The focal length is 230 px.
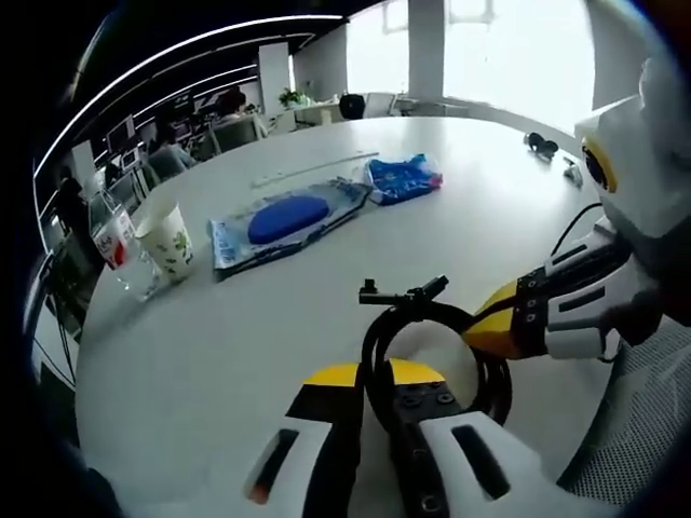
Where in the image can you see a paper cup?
(167, 243)

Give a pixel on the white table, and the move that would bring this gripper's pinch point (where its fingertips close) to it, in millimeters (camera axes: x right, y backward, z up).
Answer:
(216,367), offset (-120, -18, -32)

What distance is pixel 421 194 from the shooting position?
32.8 cm

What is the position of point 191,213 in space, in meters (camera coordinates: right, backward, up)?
(-0.349, -0.347, 0.105)

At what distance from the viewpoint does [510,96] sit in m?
1.478

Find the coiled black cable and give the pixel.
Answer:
[432,335]

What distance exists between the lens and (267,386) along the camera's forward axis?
13.6 centimetres

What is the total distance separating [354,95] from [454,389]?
2.584 m

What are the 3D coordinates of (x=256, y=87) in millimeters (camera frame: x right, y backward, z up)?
(-2635, -3717, 4240)

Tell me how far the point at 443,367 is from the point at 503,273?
0.125 metres

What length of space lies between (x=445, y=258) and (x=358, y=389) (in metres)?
0.176

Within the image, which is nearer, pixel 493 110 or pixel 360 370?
pixel 360 370

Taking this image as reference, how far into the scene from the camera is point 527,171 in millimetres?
469

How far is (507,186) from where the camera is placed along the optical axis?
1.230ft

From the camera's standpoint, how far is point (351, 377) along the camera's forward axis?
0.090 m

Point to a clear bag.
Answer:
(283, 221)

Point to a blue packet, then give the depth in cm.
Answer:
[404, 178], 33.8 cm

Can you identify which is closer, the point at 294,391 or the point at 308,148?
the point at 294,391

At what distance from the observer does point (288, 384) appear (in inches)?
5.47

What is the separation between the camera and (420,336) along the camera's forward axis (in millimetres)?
165

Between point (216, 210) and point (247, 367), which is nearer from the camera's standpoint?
point (247, 367)

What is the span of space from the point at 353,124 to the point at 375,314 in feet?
3.097
